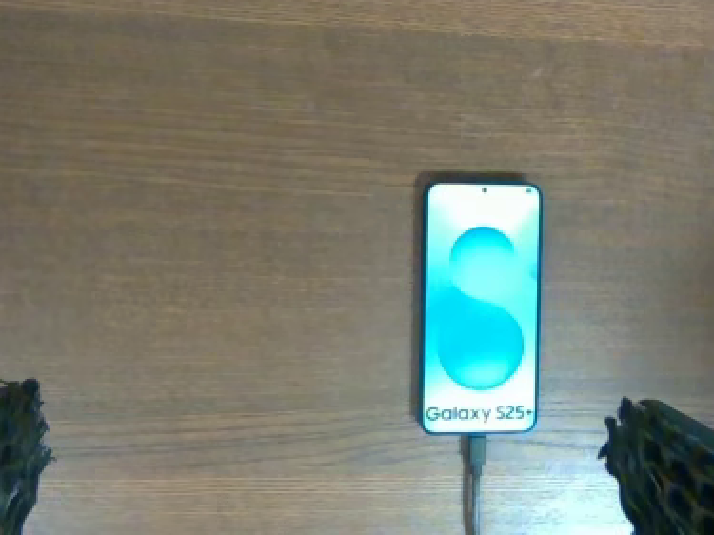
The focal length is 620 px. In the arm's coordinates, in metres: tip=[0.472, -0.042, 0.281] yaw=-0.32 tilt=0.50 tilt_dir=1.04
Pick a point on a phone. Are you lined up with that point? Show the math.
Phone: at (480, 337)
Where the gripper would land: (285, 280)
Gap right in the image ≈ 0.122 m
Gap up in the image ≈ -0.035 m
Image right, in the arm's axes = (cos(yaw), sin(yaw)) = (cos(-0.32), sin(-0.32)) = (0.949, -0.315)
Image up, in the arm's axes = (-sin(yaw), cos(yaw)) = (0.315, 0.949)
Move = gap right × image right + gap up × image up = 0.122 × (0.949, -0.315) + (-0.035) × (0.315, 0.949) = (0.105, -0.072) m
Target = tip + move = (0.472, -0.042) + (0.105, -0.072) = (0.577, -0.114) m
Length of the move = √(0.105² + (-0.072)²) = 0.127 m
Lined up (within 0.02 m)? 0.127 ≥ 0.02, so no
